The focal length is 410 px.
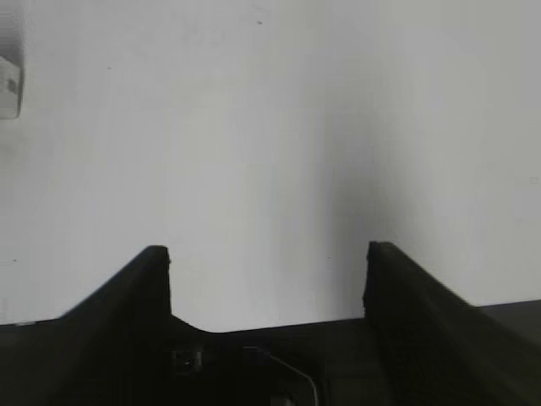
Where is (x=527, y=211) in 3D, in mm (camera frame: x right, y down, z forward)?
(185, 17, 304)

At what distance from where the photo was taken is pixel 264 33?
1.190 ft

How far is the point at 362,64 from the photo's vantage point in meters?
0.345

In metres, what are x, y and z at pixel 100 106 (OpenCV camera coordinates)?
(-0.152, -0.072, 0.367)

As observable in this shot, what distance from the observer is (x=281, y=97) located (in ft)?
1.142

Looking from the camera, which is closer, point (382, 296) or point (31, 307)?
point (382, 296)

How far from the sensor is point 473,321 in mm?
79

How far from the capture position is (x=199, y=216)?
33.6cm

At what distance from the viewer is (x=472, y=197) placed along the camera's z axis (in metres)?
0.311

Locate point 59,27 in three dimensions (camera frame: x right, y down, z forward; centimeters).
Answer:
(-19.8, -14.9, 38.9)

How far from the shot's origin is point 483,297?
0.297 metres

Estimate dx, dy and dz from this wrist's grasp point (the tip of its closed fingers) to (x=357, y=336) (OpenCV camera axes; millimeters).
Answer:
(62, 81, 180)

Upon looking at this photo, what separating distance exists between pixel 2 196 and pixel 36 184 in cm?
3.1

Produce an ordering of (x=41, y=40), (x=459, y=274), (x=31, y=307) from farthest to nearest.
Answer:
1. (x=41, y=40)
2. (x=31, y=307)
3. (x=459, y=274)

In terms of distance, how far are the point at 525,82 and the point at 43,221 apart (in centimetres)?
40.2

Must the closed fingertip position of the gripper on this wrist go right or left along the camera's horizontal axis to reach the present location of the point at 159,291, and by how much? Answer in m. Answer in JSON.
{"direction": "left", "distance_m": 0.029}

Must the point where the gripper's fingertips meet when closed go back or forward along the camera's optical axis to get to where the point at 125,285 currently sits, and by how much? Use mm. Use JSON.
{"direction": "back", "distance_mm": 28}

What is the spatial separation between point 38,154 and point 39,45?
10.6 cm

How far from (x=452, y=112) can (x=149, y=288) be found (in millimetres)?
293

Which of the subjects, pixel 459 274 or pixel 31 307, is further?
pixel 31 307

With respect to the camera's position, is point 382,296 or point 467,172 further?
point 467,172

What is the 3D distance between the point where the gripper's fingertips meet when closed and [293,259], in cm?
20.0

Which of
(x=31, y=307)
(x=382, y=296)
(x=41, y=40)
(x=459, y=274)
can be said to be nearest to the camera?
(x=382, y=296)

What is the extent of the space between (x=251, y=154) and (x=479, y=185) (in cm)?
17.6

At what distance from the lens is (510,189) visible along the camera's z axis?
0.308m

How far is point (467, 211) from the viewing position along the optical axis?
1.014 ft

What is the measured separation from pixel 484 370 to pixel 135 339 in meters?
0.070
